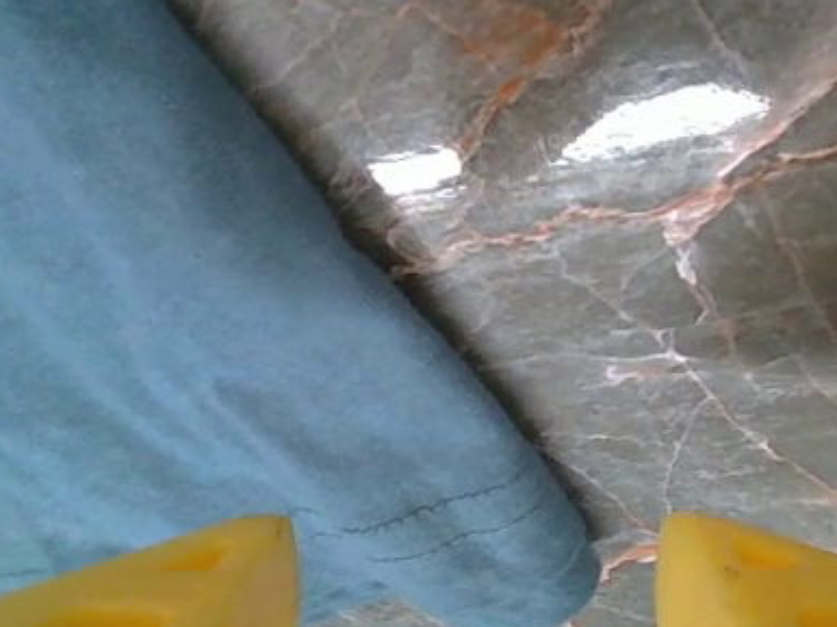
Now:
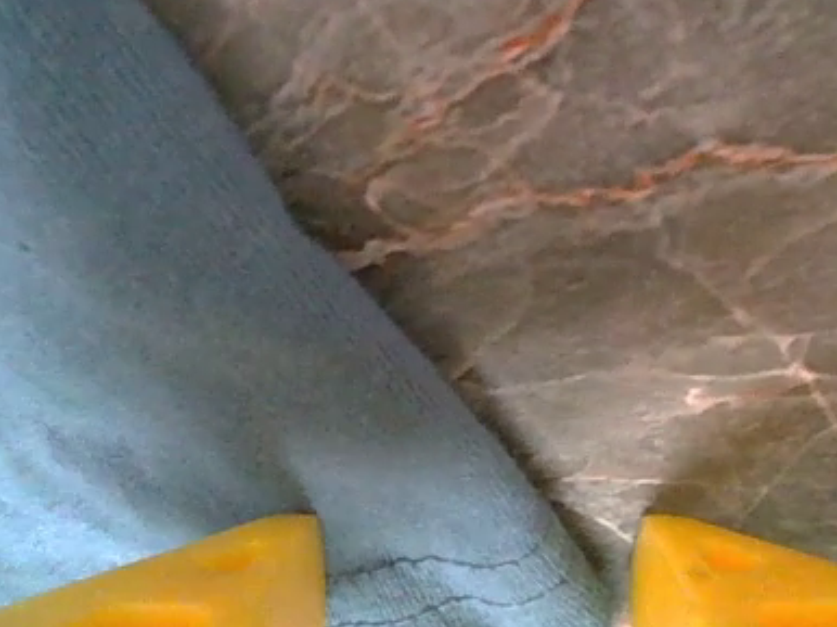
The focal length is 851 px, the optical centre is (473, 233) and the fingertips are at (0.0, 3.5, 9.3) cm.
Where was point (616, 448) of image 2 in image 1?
[570, 410]
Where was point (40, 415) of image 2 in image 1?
[210, 369]
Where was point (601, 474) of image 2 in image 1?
[565, 430]
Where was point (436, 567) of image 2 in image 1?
[448, 509]
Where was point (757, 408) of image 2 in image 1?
[655, 382]
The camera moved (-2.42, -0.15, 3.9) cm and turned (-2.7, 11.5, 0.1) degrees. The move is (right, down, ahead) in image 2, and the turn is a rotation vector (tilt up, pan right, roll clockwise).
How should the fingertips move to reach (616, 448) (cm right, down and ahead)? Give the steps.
In image 1: (570, 410)
Lens distortion: small
Without the rotation = (570, 410) rotated by (2.7, -11.5, -0.1) degrees = (399, 368)
Shift in x = 399 - 616 = -217 px
Pixels from centre = 399 - 473 = -74 px
Depth = (focal length * move right - pixels from centre * move ahead) / shift = (851 * (-2.42) - (-74) * 3.9) / (-217) = (-2059.42 - (-288.6)) / (-217) = -1770.82 / (-217) = 8.2 cm
Right of the camera = (x - centre x) * depth / focal length = (616 - 473) * 8.2 / 851 = 1.4 cm
Down from the camera = (y - centre y) * depth / focal length = (448 - 233) * 8.2 / 851 = 2.1 cm
Offset = (right, down, depth) - fingertips = (1.4, 2.1, 8.2) - (0.0, 3.5, 9.3) = (1.4, -1.4, -1.1) cm
Would the fingertips close on that exact spot? no
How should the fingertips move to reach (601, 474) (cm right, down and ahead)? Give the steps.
In image 1: (565, 430)
Lens distortion: small
Without the rotation = (565, 430) rotated by (2.7, -11.5, -0.1) degrees = (394, 388)
Shift in x = 394 - 601 = -207 px
Pixels from centre = 394 - 473 = -79 px
Depth = (focal length * move right - pixels from centre * move ahead) / shift = (851 * (-2.42) - (-79) * 3.9) / (-207) = (-2059.42 - (-308.1)) / (-207) = -1751.32 / (-207) = 8.5 cm
Right of the camera = (x - centre x) * depth / focal length = (601 - 473) * 8.5 / 851 = 1.3 cm
Down from the camera = (y - centre y) * depth / focal length = (474 - 233) * 8.5 / 851 = 2.4 cm
Offset = (right, down, depth) - fingertips = (1.3, 2.4, 8.5) - (0.0, 3.5, 9.3) = (1.3, -1.1, -0.8) cm
Would the fingertips close on that exact spot? maybe
